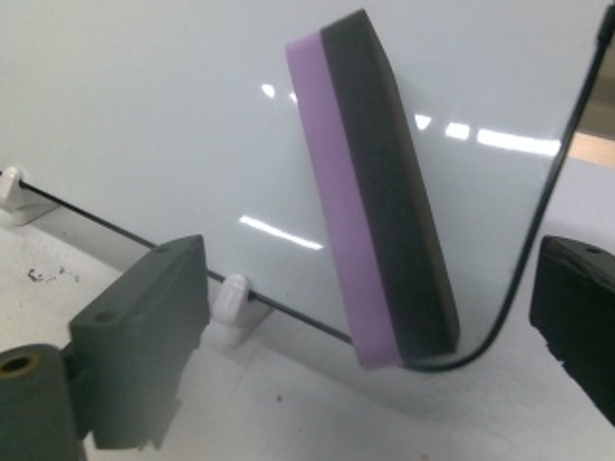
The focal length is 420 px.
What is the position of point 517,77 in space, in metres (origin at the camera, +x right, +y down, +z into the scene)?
(0.079, -0.057, 0.151)

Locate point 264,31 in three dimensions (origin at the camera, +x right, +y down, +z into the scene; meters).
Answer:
(-0.020, -0.092, 0.193)

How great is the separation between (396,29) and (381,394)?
0.507 ft

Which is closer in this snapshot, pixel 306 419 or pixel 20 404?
pixel 20 404

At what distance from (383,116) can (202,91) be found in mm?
116

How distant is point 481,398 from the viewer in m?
0.176

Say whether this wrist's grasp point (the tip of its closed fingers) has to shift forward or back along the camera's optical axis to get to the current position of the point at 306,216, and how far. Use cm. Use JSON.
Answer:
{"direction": "forward", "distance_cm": 6.7}

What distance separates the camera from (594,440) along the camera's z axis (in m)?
0.161

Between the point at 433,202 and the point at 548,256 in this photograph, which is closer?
the point at 548,256

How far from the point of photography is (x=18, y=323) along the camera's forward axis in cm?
21.1

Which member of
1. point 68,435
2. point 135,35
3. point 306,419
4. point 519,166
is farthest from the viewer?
point 135,35

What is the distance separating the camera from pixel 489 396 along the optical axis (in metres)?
0.177

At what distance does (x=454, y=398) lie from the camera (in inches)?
6.96

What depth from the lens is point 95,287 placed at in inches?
8.97

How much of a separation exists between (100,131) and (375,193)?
17.6 cm

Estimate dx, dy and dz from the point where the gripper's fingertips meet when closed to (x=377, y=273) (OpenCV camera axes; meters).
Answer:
(0.004, 0.006, 0.005)

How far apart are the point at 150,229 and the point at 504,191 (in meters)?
0.162

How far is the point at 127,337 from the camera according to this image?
0.220ft

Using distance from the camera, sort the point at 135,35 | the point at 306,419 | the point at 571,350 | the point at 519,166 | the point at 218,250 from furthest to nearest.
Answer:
the point at 135,35, the point at 218,250, the point at 306,419, the point at 519,166, the point at 571,350

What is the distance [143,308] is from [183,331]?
0.017 metres

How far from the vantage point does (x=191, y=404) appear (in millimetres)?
178

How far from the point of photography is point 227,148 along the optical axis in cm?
19.6

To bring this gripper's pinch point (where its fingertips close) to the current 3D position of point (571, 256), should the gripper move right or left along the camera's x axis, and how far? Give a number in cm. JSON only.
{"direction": "right", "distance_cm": 4.0}

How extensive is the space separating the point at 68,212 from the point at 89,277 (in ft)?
0.221

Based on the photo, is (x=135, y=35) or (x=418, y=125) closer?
(x=418, y=125)

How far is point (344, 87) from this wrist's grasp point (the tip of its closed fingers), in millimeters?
51

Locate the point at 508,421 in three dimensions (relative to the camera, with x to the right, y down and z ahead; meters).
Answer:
(0.084, 0.080, 0.168)
